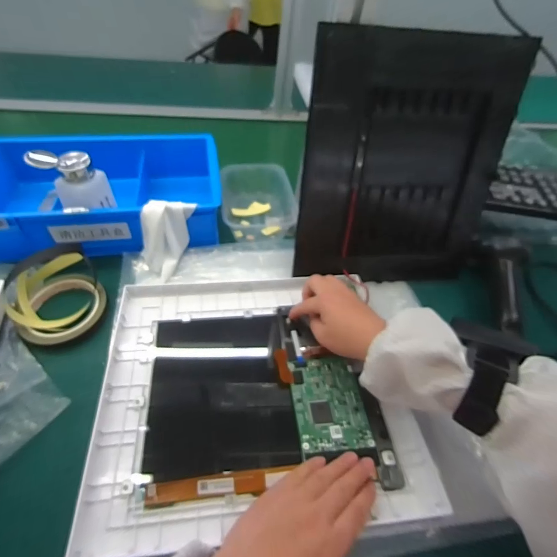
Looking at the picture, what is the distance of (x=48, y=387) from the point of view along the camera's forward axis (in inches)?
13.14

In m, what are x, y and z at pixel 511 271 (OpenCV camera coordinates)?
(0.307, -0.012, 0.455)

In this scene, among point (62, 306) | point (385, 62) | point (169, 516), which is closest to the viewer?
point (169, 516)

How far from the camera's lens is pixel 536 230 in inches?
23.03

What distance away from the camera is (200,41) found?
5.597ft

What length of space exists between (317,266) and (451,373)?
0.20 metres

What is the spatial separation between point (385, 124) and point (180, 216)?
274 mm

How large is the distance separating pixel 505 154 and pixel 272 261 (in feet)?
2.18

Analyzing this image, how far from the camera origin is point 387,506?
0.31 m

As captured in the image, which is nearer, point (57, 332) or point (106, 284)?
point (57, 332)

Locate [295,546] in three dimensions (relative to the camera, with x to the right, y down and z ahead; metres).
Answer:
(0.011, 0.189, 0.250)

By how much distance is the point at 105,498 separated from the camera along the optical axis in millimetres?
285

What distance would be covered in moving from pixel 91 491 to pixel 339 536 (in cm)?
20.9

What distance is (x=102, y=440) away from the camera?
0.31 m

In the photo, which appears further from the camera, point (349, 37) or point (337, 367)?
point (337, 367)

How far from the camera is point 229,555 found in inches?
9.63

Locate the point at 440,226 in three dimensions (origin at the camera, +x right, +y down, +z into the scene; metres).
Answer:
(0.215, -0.072, 0.447)

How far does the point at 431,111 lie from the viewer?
36.6 centimetres

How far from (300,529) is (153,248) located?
1.100 feet

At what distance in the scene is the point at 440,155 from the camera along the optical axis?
1.294ft

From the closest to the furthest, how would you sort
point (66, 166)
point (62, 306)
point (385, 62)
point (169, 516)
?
point (169, 516) → point (385, 62) → point (66, 166) → point (62, 306)

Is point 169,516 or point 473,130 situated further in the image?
point 473,130

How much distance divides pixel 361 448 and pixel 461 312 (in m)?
0.23
